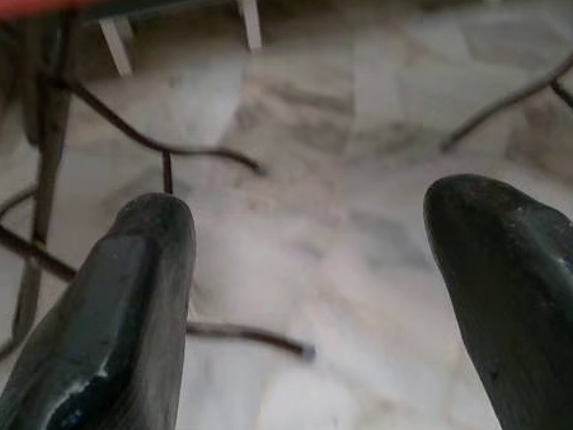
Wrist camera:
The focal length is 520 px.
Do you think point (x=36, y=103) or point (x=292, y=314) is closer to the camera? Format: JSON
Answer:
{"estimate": "point (x=36, y=103)"}
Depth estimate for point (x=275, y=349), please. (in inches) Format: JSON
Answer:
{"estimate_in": 33.4}
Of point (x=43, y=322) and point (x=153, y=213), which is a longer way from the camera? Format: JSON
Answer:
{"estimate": "point (x=153, y=213)"}
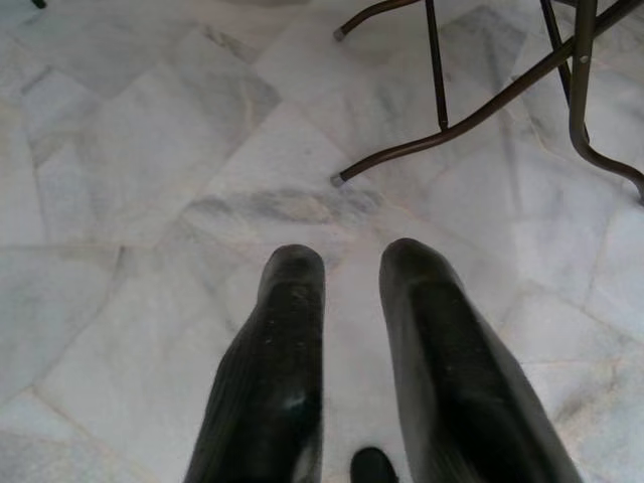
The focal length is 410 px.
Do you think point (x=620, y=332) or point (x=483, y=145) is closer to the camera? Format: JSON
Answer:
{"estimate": "point (x=620, y=332)"}
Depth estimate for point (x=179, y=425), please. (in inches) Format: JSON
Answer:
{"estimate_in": 26.1}
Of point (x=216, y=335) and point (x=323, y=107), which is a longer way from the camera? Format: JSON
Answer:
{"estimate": "point (x=323, y=107)"}
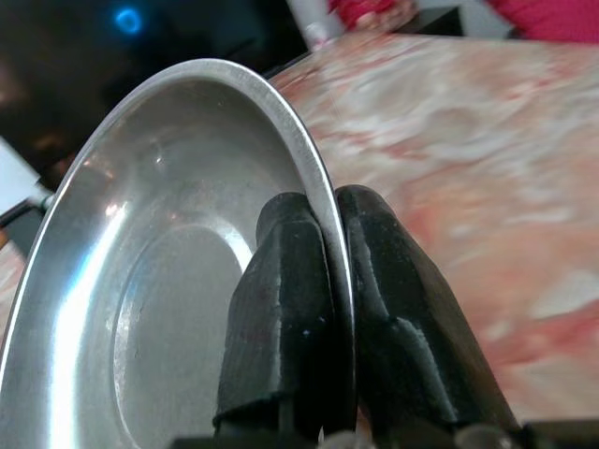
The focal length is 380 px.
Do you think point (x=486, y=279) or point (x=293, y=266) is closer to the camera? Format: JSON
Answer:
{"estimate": "point (x=293, y=266)"}
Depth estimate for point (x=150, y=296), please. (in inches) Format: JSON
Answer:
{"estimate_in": 6.5}
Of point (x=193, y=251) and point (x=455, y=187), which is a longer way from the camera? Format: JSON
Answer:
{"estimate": "point (x=455, y=187)"}
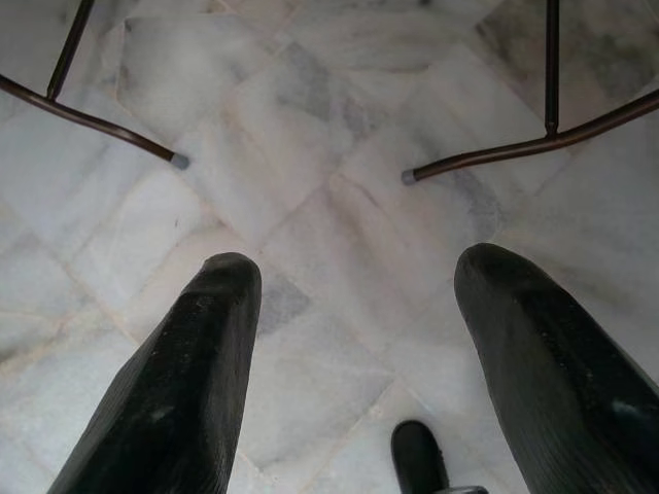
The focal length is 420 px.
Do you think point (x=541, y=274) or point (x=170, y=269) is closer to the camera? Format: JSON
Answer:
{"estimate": "point (x=541, y=274)"}
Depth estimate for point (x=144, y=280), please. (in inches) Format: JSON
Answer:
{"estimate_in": 28.7}
